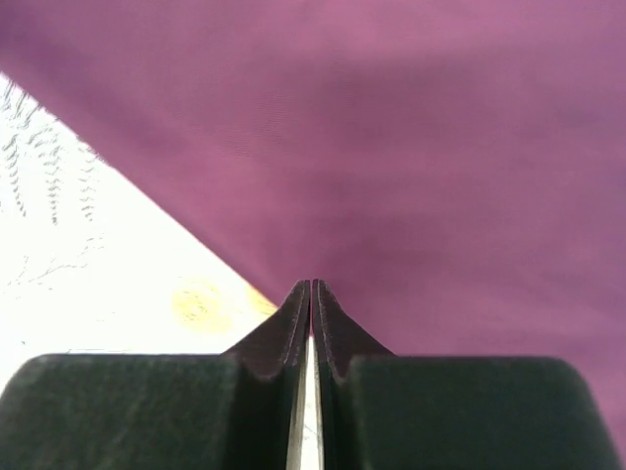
**How do pixel (84, 32) and pixel (78, 341) compare, which is closer to the camera?**
pixel (84, 32)

**Depth of pixel (360, 270) minus depth of pixel (341, 40)?**
about 2.7 cm

**what is distance of pixel (589, 230) to the camera**
about 14.7 cm

